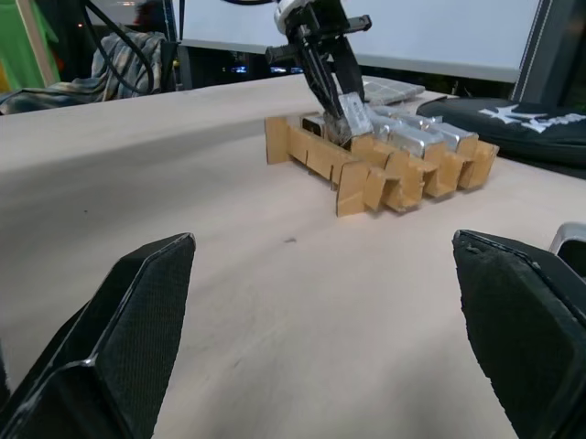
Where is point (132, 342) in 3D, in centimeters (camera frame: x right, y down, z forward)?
(-2.9, 2.3, 6.5)

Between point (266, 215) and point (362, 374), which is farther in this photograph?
point (266, 215)

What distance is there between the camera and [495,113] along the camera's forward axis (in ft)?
1.591

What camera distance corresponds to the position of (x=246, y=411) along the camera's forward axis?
15.3 centimetres

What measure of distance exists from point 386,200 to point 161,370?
25.6cm

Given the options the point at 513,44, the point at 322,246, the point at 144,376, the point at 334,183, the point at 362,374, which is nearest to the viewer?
the point at 144,376

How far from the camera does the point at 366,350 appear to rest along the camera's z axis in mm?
180

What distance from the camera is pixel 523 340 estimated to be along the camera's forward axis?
2.70 inches

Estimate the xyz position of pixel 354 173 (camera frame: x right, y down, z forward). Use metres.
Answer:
(0.052, -0.036, 0.290)

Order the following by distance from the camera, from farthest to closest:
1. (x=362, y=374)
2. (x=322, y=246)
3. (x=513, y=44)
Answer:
(x=513, y=44)
(x=322, y=246)
(x=362, y=374)

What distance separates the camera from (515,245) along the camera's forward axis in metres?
0.079

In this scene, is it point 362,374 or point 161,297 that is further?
point 362,374

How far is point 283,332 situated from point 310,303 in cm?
2.8

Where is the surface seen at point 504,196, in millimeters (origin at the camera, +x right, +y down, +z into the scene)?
(204, -20, 340)

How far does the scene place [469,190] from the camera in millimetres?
351

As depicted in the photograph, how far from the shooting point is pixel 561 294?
0.062 meters

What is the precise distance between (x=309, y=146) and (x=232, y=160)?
0.101 meters

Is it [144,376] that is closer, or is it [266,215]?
[144,376]

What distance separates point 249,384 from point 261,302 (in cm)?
5.6

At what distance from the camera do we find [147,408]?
0.069m

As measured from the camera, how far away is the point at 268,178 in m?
0.373

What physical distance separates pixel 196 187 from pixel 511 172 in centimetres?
33.5

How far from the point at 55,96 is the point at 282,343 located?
4.335ft
